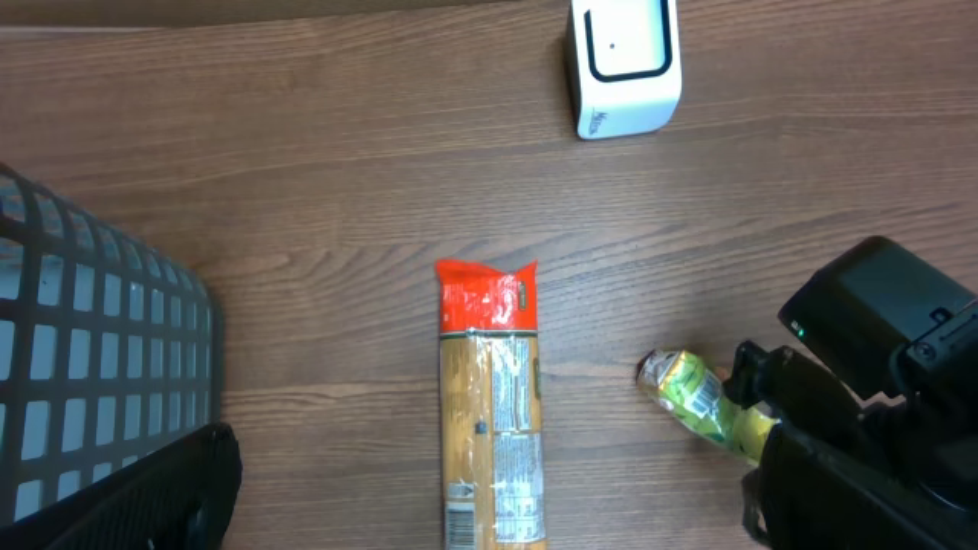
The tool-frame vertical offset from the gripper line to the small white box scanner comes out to 7.5 cm up.
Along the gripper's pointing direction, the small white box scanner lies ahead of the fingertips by 40.5 cm.
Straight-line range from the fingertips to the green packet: 32.4 cm.
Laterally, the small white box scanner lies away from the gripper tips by 11.1 cm right.
